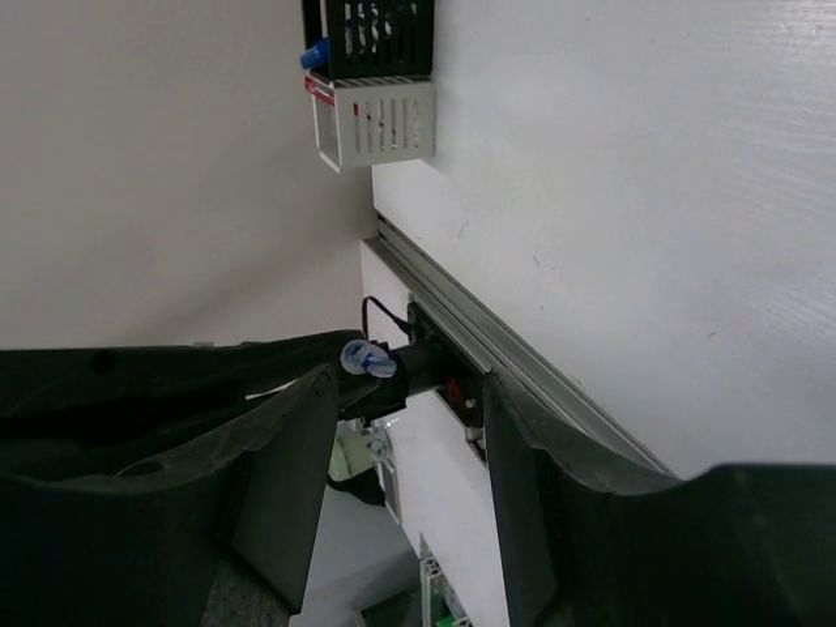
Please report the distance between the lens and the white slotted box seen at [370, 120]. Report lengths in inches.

19.7in

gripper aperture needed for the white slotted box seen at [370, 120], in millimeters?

81mm

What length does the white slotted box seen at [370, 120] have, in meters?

0.131m

